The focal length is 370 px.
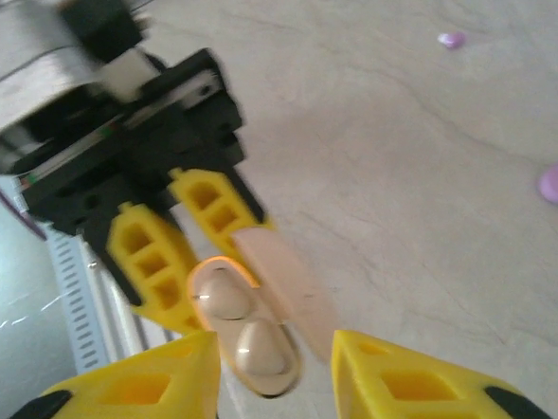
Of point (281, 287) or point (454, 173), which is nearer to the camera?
point (281, 287)

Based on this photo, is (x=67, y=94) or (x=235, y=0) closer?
(x=67, y=94)

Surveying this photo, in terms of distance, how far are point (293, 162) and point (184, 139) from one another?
0.308 m

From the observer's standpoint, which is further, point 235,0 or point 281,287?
point 235,0

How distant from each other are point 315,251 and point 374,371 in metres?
0.337

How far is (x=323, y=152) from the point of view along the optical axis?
0.440m

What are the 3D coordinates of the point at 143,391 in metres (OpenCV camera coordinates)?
(-0.026, 0.035, 0.071)

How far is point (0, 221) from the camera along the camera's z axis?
49.5 centimetres

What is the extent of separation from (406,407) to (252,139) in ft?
1.391

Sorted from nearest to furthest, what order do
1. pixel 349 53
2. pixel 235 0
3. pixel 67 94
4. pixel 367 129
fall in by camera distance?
pixel 67 94 → pixel 367 129 → pixel 349 53 → pixel 235 0

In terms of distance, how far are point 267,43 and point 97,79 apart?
46.0cm

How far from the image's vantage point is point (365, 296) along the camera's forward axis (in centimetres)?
38.2

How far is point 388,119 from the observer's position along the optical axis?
0.437m

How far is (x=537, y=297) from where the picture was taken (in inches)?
13.94

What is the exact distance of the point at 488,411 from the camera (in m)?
0.056

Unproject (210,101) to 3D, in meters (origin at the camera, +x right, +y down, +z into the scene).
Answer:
(-0.031, -0.048, 0.167)

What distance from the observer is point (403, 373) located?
0.070 metres

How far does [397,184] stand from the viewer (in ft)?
1.352

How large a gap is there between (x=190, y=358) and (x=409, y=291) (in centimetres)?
34.0

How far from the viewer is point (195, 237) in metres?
0.434

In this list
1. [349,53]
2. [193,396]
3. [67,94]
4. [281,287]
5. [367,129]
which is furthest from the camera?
[349,53]

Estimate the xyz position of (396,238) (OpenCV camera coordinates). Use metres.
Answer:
(0.124, 0.030, 0.394)

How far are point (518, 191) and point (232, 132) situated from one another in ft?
1.105
